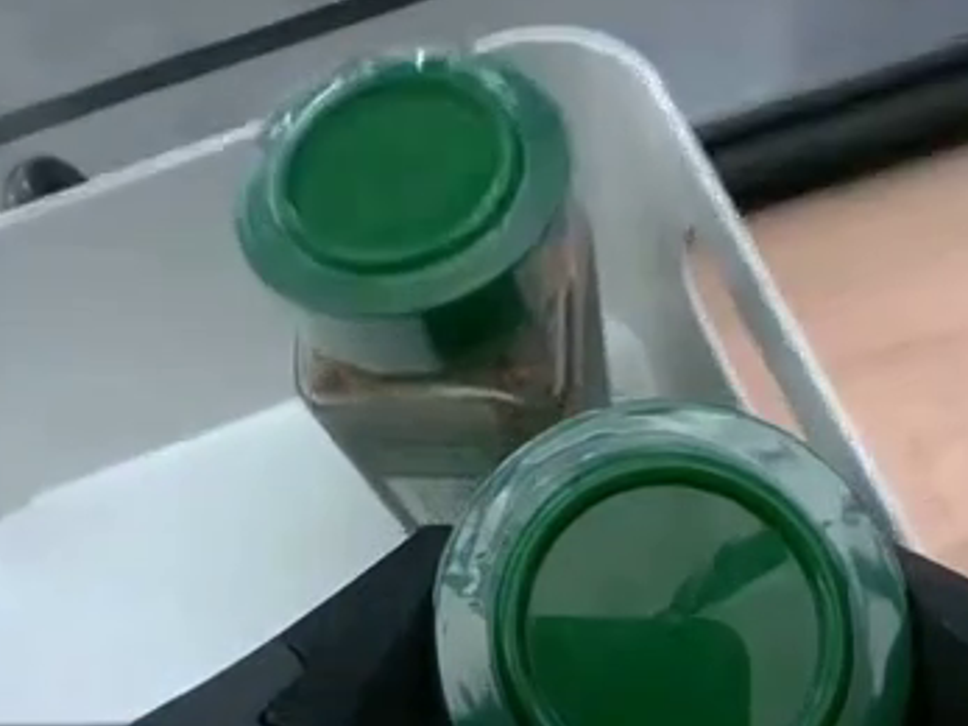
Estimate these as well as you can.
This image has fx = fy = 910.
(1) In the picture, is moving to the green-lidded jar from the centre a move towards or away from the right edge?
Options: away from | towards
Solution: towards
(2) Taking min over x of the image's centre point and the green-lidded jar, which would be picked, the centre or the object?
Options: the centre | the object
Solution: the centre
